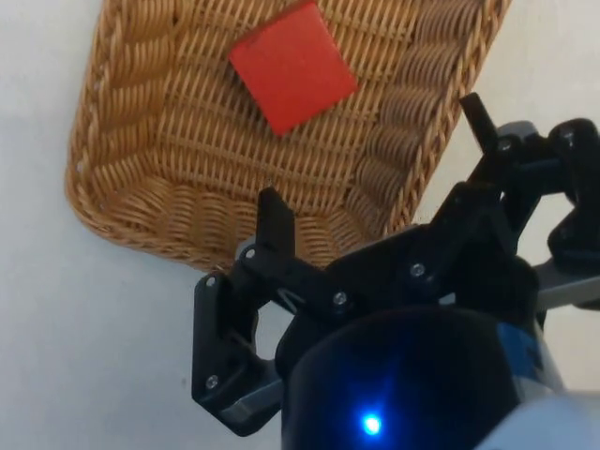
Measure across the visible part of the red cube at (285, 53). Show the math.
Actual size ~ 5.2 cm
Opposite edges: (267, 22), (320, 112)
Size in pixels = sqrt((320 - 267)**2 + (112 - 22)**2) = 104 px
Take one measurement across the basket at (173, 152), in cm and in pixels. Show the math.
Actual size ~ 20.2 cm
Opposite edges: (72, 135), (449, 135)
Size in pixels = 449 - 72 = 377 px
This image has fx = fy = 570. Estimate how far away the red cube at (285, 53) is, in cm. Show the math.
Depth = focal length * actual size / size in pixels = 570 * 5.2 / 104 = 28.5 cm
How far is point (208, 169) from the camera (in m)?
0.367
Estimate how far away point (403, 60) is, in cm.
34.2
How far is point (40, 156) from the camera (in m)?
0.375
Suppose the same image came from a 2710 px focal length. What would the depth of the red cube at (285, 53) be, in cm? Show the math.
Depth = focal length * actual size / size in pixels = 2710 * 5.2 / 104 = 135.5 cm
